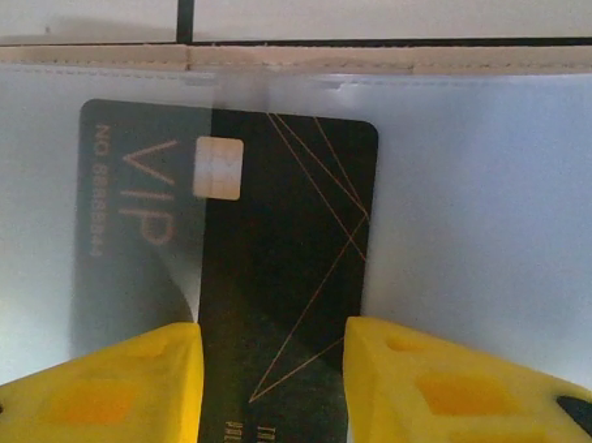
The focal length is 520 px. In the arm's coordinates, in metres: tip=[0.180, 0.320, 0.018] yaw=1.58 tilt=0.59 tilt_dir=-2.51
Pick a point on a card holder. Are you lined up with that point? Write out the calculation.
Card holder: pixel (80, 51)
Where the gripper would land: (271, 349)
Error right in the picture ≈ -0.047 m
Error up in the picture ≈ 0.059 m
Picture right, in the arm's axes = (cos(yaw), sin(yaw)) = (cos(1.58), sin(1.58)) = (-0.009, 1.000)
Picture up, in the arm's axes = (-sin(yaw), cos(yaw)) = (-1.000, -0.009)
Move = error right × picture right + error up × picture up = -0.047 × (-0.009, 1.000) + 0.059 × (-1.000, -0.009) = (-0.059, -0.048) m
Target = tip + move = (0.180, 0.320) + (-0.059, -0.048) = (0.121, 0.272) m
Length of the move = √((-0.059)² + (-0.048)²) = 0.076 m
Lined up (within 0.02 m)? 0.076 ≥ 0.02, so no
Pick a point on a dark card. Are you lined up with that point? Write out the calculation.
Dark card: pixel (286, 232)
Where the gripper would land: (271, 349)
Error right in the picture ≈ 0.003 m
Error up in the picture ≈ 0.021 m
Picture right, in the arm's axes = (cos(yaw), sin(yaw)) = (cos(1.58), sin(1.58)) = (-0.009, 1.000)
Picture up, in the arm's axes = (-sin(yaw), cos(yaw)) = (-1.000, -0.009)
Move = error right × picture right + error up × picture up = 0.003 × (-0.009, 1.000) + 0.021 × (-1.000, -0.009) = (-0.021, 0.003) m
Target = tip + move = (0.180, 0.320) + (-0.021, 0.003) = (0.159, 0.323) m
Length of the move = √((-0.021)² + 0.003²) = 0.021 m
Lined up (within 0.02 m)? 0.021 ≥ 0.02, so no
